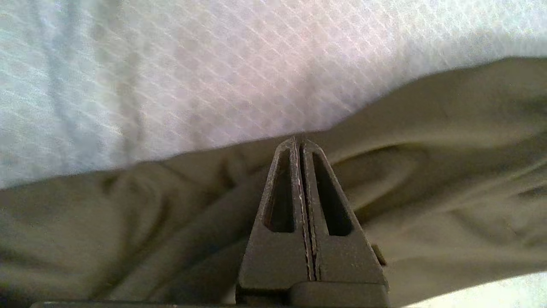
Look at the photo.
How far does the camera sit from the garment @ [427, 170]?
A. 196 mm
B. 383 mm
A
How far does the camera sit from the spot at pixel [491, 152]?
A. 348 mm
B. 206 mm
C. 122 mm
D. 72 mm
B
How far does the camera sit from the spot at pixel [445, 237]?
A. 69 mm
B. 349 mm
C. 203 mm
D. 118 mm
C
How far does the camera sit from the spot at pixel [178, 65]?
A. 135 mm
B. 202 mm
A
